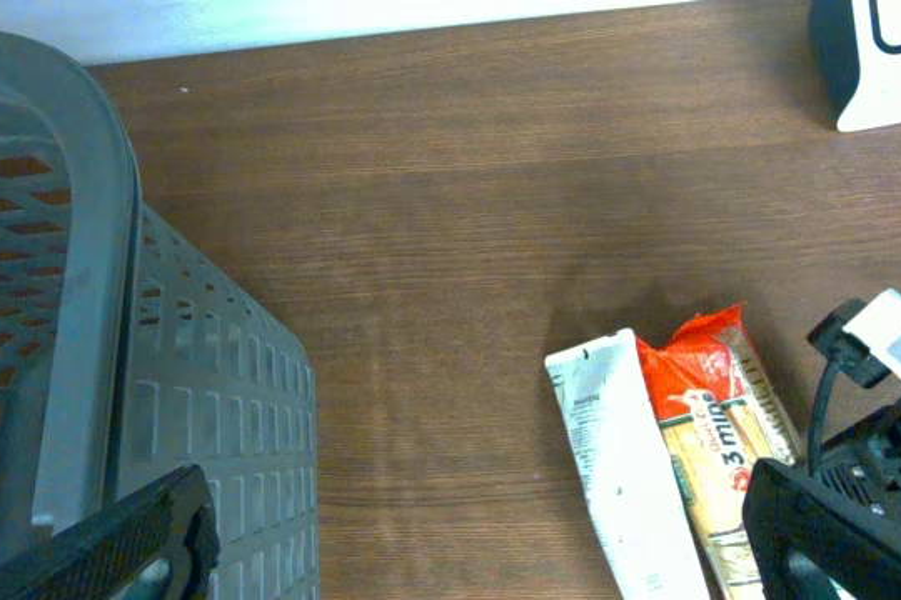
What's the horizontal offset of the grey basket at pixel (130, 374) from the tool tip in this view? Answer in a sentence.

Seen from the wrist camera, the grey basket at pixel (130, 374) is offset from the fingertips by 9.7 cm to the left.

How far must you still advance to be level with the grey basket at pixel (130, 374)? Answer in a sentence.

The along-axis distance from the fingertips to the grey basket at pixel (130, 374) works out to 5.4 cm.

